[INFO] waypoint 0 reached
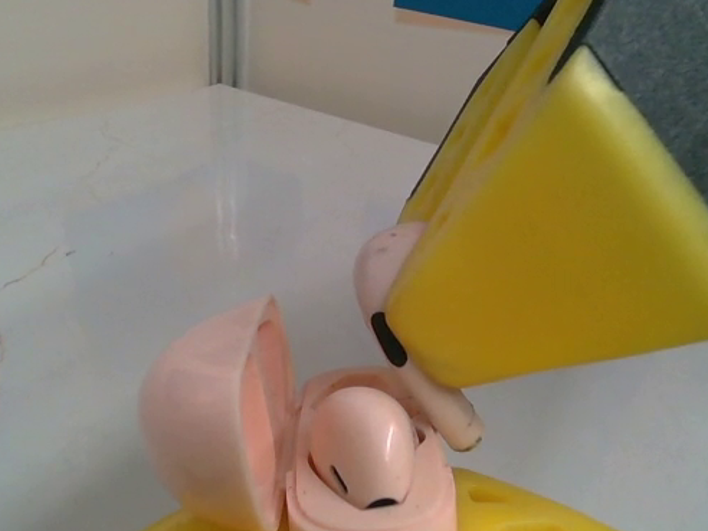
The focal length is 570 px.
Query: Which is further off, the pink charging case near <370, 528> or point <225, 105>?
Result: point <225, 105>
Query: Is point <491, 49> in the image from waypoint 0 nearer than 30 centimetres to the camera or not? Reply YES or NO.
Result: NO
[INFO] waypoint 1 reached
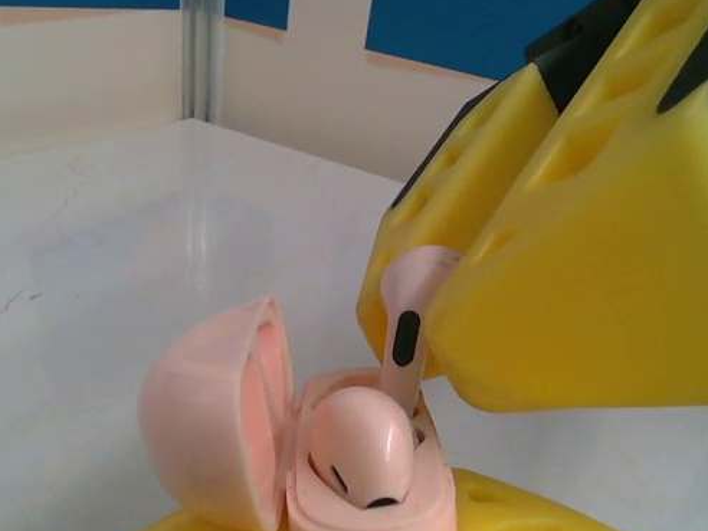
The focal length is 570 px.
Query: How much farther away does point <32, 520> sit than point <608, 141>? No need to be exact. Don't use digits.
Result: sixteen centimetres
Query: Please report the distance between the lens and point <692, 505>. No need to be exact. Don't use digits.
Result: twenty-eight centimetres
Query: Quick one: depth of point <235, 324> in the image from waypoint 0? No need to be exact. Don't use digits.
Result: eight centimetres
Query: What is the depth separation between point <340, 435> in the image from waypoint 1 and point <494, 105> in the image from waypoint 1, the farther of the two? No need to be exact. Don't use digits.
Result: five centimetres
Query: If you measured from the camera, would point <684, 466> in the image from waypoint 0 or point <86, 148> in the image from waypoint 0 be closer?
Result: point <684, 466> in the image from waypoint 0
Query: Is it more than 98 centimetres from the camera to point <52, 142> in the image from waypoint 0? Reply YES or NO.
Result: NO
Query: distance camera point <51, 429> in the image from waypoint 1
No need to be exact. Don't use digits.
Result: twenty-seven centimetres
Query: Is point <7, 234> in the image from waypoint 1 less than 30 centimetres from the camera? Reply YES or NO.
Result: NO
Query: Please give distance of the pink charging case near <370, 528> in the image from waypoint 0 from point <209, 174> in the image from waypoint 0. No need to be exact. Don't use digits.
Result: forty-seven centimetres
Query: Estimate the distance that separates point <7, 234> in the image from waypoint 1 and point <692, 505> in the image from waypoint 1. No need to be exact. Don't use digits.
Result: forty-eight centimetres
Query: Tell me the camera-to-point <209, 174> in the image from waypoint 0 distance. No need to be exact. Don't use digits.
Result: fifty centimetres
